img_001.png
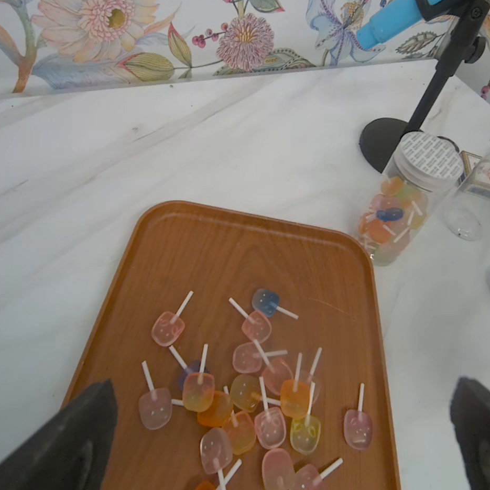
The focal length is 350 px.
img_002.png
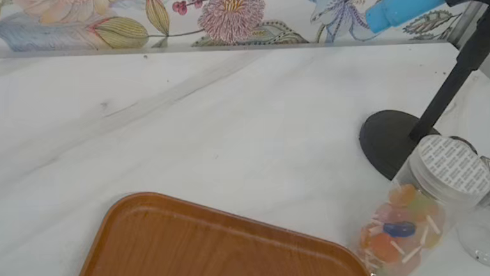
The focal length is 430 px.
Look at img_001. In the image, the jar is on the right.
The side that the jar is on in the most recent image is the right.
